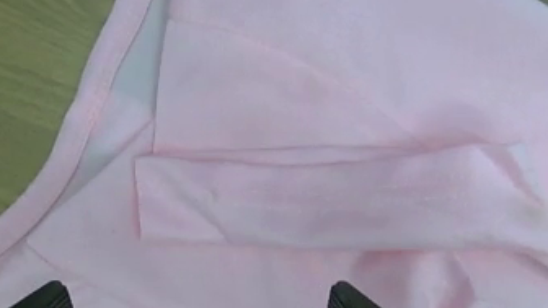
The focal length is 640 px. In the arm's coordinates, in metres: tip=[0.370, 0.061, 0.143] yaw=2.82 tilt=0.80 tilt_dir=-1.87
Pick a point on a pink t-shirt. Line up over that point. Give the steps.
Pink t-shirt: at (348, 143)
Going straight down, the gripper lands at: (215, 237)
Gap right in the picture: about 0.056 m
Gap up in the picture: about 0.040 m
Picture right, in the arm's axes = (cos(yaw), sin(yaw)) = (cos(2.82), sin(2.82)) = (-0.949, 0.316)
Picture up, in the arm's axes = (-sin(yaw), cos(yaw)) = (-0.316, -0.949)
Move = gap right * picture right + gap up * picture up = 0.056 * (-0.949, 0.316) + 0.040 * (-0.316, -0.949) = (-0.066, -0.020) m
Goal = tip + move = (0.370, 0.061) + (-0.066, -0.020) = (0.304, 0.041) m
Distance to move = sqrt((-0.066)^2 + (-0.020)^2) = 0.069 m
Lined up before the move (within 0.02 m)? 0.069 >= 0.02, so no
